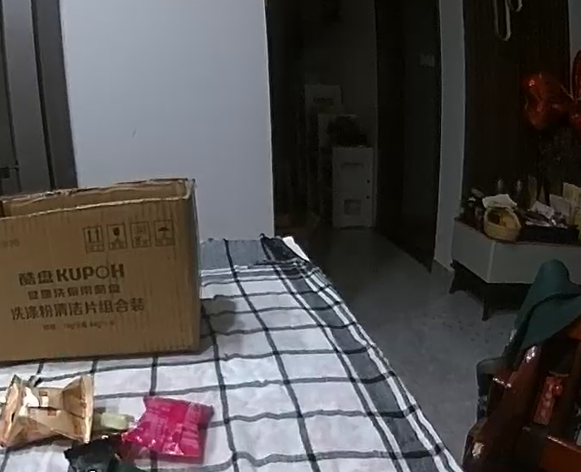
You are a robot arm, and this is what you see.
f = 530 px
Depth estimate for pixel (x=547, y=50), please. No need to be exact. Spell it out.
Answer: two hundred fifty centimetres
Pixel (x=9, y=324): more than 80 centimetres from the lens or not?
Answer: no
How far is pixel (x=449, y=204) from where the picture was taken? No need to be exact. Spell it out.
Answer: two hundred eighty centimetres
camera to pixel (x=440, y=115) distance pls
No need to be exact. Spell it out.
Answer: two hundred eighty-four centimetres
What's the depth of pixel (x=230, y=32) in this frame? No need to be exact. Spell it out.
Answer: one hundred fifty-two centimetres
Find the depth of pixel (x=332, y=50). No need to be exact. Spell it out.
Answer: three hundred eighty-one centimetres
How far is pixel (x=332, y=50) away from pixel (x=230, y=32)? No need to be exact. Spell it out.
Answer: two hundred forty-six centimetres
